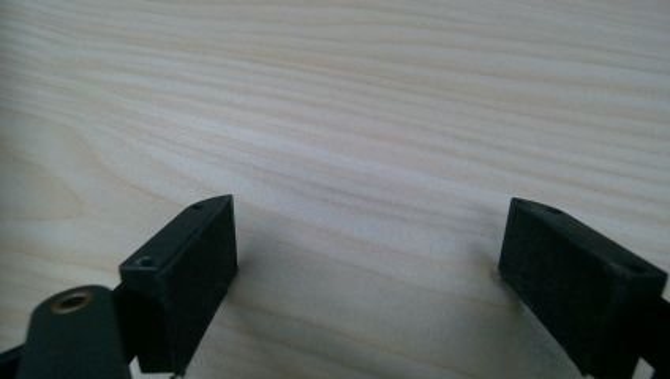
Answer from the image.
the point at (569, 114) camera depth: 5.2 in
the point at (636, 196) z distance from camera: 4.5 in
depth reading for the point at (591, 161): 4.8 in
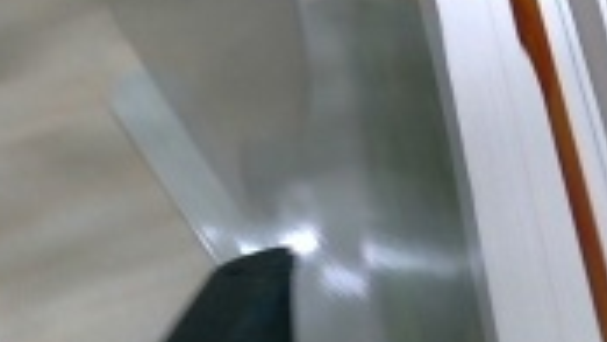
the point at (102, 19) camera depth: 9.8 in
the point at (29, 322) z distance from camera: 7.8 in
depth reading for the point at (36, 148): 8.8 in
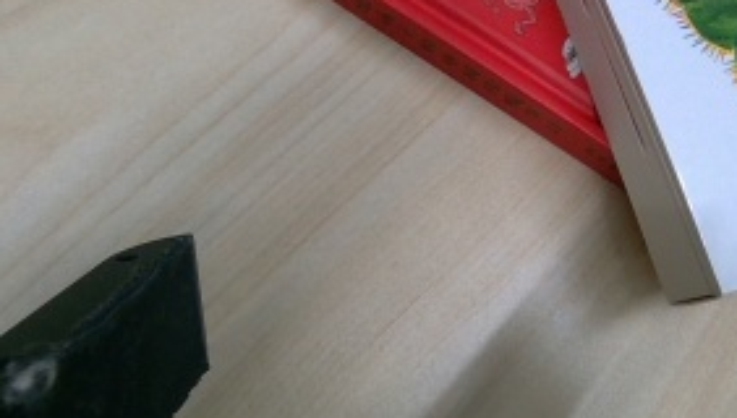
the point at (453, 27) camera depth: 5.2 in
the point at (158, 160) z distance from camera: 4.8 in
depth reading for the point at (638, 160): 4.7 in
